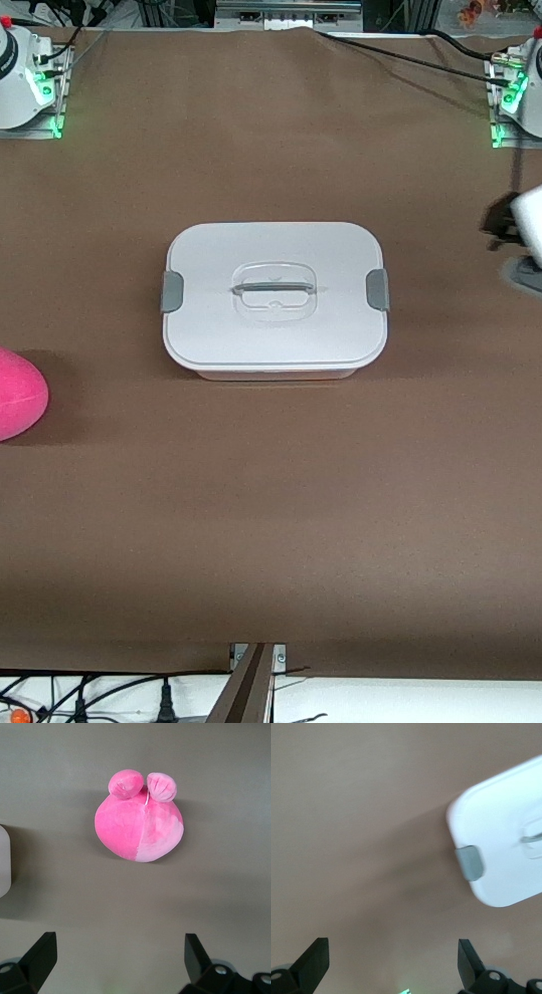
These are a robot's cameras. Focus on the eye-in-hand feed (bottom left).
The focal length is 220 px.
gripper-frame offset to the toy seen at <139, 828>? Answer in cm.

right: 1.7cm, then up: 8.8cm, then forward: 24.6cm

